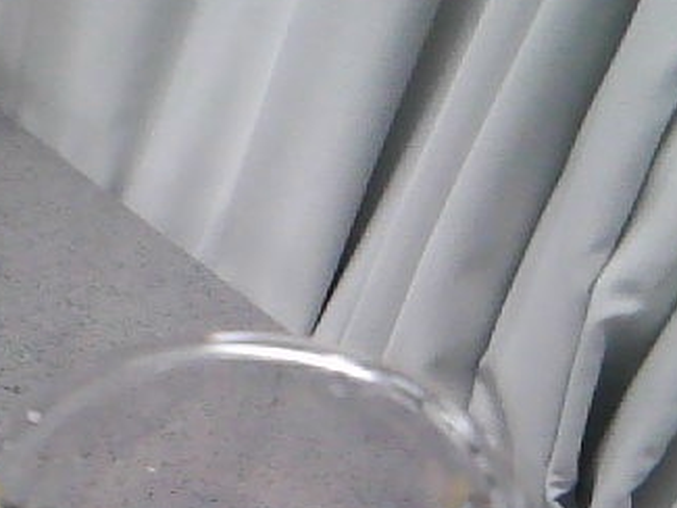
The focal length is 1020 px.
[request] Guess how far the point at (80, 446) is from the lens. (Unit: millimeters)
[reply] Somewhere near 111 millimeters.
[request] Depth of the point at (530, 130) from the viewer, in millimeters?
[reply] It's about 553 millimeters away.
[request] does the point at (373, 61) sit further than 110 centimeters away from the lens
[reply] Nope.
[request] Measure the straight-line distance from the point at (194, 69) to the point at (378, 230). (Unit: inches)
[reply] About 7.2 inches, straight-line.
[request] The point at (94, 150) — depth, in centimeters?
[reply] Estimated at 75.2 centimeters.
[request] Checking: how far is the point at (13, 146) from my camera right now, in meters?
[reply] The depth is 0.751 meters.
